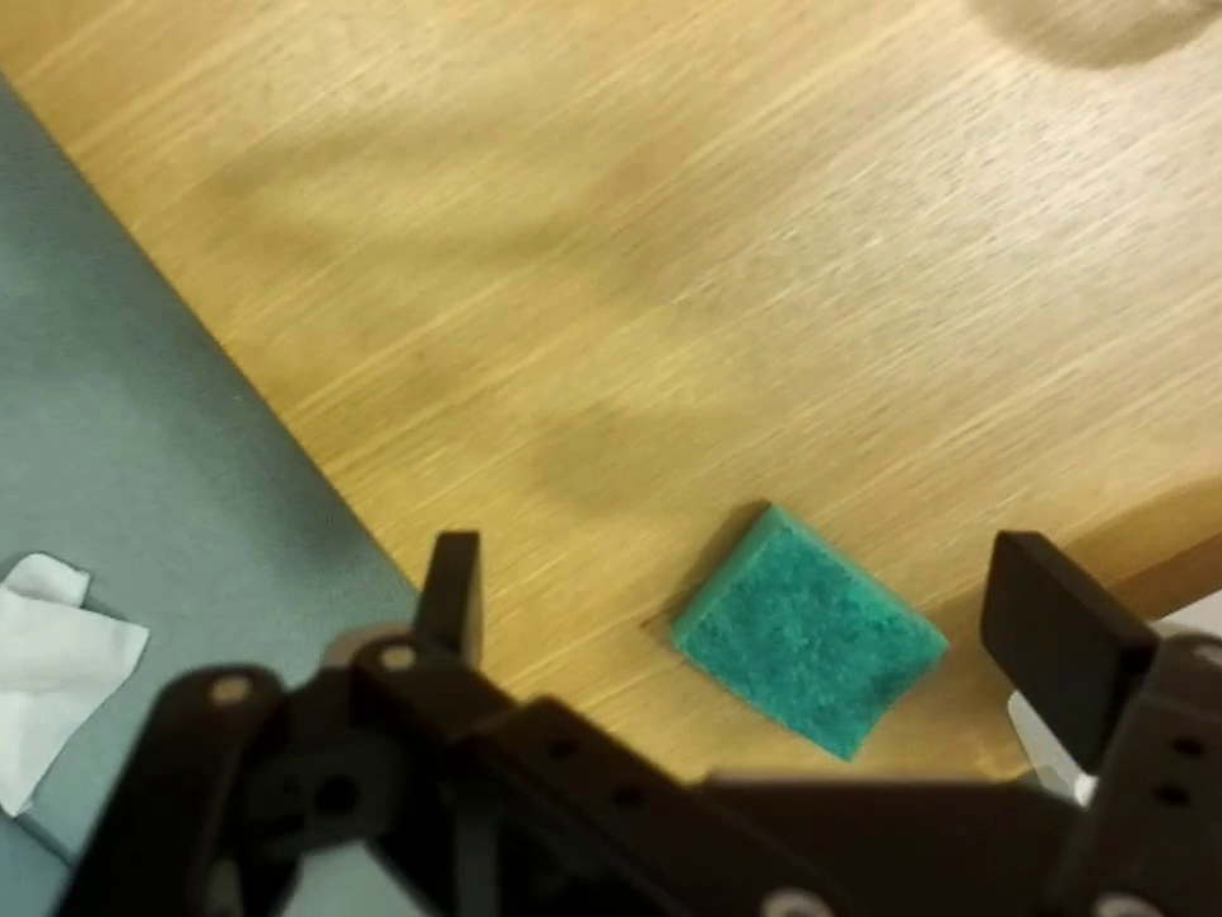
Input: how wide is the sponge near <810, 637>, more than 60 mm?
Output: yes
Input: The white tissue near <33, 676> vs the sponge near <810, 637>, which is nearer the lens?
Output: the sponge
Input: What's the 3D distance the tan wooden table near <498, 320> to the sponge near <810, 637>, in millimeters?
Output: 160 mm
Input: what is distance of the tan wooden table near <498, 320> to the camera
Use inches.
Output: 12.2 in
